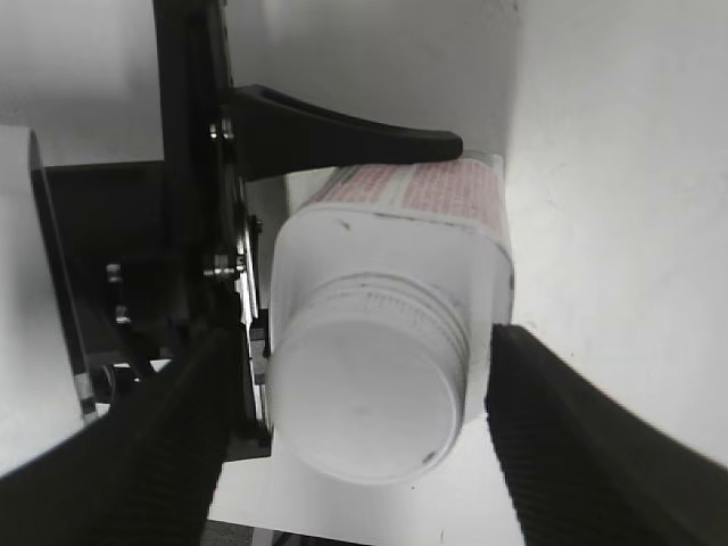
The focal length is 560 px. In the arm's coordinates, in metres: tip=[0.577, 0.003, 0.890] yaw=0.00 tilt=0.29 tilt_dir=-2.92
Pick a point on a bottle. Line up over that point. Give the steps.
Bottle: pixel (393, 283)
Where the gripper would land: (361, 369)
Gap right in the image ≈ 0.006 m
Gap up in the image ≈ 0.020 m
Image right, in the arm's axes = (cos(yaw), sin(yaw)) = (cos(0.00), sin(0.00)) = (1.000, 0.000)
Image up, in the arm's axes = (-sin(yaw), cos(yaw)) = (0.000, 1.000)
Move = gap right * image right + gap up * image up = 0.006 * (1.000, 0.000) + 0.020 * (0.000, 1.000) = (0.006, 0.020) m
New position = tip + move = (0.577, 0.003) + (0.006, 0.020) = (0.583, 0.023) m
Distance to move = sqrt(0.006^2 + 0.020^2) = 0.021 m
Already lined up (within 0.02 m)? 0.021 >= 0.02, so no
